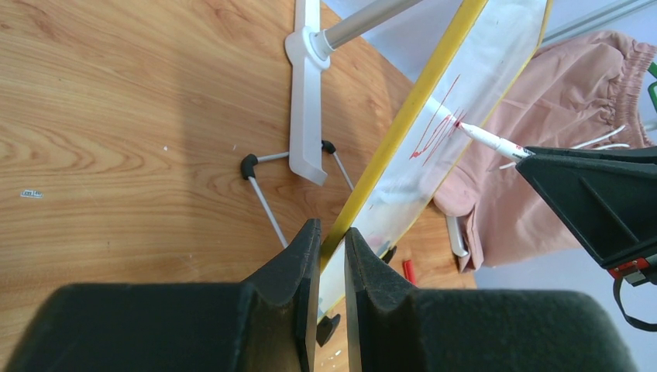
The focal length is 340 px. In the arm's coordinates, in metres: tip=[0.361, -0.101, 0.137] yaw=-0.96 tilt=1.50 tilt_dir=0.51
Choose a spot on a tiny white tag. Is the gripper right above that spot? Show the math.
Tiny white tag: at (30, 193)
Going straight down, the gripper lands at: (332, 231)
Gap right in the image ≈ -0.092 m
Gap up in the image ≈ 0.020 m
Image right, in the arm's axes = (cos(yaw), sin(yaw)) = (cos(-0.96), sin(-0.96)) = (0.574, -0.819)
Image up, in the arm's axes = (-sin(yaw), cos(yaw)) = (0.819, 0.574)
Move = gap right × image right + gap up × image up = -0.092 × (0.574, -0.819) + 0.020 × (0.819, 0.574) = (-0.036, 0.087) m
New position = tip + move = (0.361, -0.101) + (-0.036, 0.087) = (0.325, -0.014) m
Length of the move = √((-0.036)² + 0.087²) = 0.094 m
Lined up (within 0.02 m)? 0.094 ≥ 0.02, so no
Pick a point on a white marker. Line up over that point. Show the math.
White marker: at (507, 149)
Going straight down, the gripper lands at: (332, 231)
Gap right in the image ≈ 0.091 m
Gap up in the image ≈ 0.074 m
Image right, in the arm's axes = (cos(yaw), sin(yaw)) = (cos(-0.96), sin(-0.96)) = (0.574, -0.819)
Image up, in the arm's axes = (-sin(yaw), cos(yaw)) = (0.819, 0.574)
Move = gap right × image right + gap up × image up = 0.091 × (0.574, -0.819) + 0.074 × (0.819, 0.574) = (0.113, -0.032) m
New position = tip + move = (0.361, -0.101) + (0.113, -0.032) = (0.474, -0.133) m
Length of the move = √(0.113² + (-0.032)²) = 0.117 m
Already lined up (within 0.02 m)? 0.117 ≥ 0.02, so no
